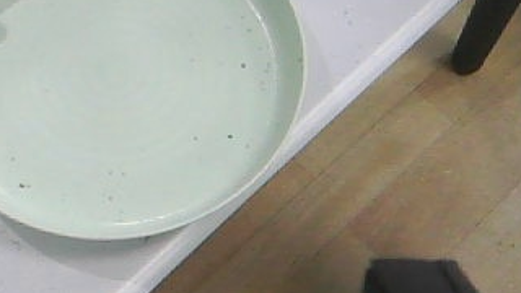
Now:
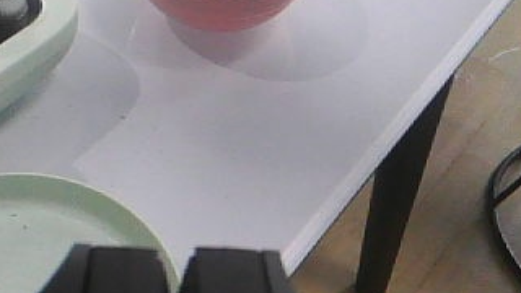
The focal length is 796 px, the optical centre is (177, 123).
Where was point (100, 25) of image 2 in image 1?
out of view
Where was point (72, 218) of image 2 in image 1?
out of view
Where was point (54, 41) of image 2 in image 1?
out of view
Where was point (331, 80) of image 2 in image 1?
out of view
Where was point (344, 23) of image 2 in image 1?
out of view
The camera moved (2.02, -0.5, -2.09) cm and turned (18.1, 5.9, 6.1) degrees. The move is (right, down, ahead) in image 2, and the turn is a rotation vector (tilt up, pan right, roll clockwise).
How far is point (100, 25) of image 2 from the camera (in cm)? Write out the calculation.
Same point in image 1: out of view, so can't triangulate
Estimated depth: about 57.8 cm
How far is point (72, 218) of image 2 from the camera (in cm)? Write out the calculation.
Same point in image 1: out of view, so can't triangulate
Estimated depth: about 45.1 cm
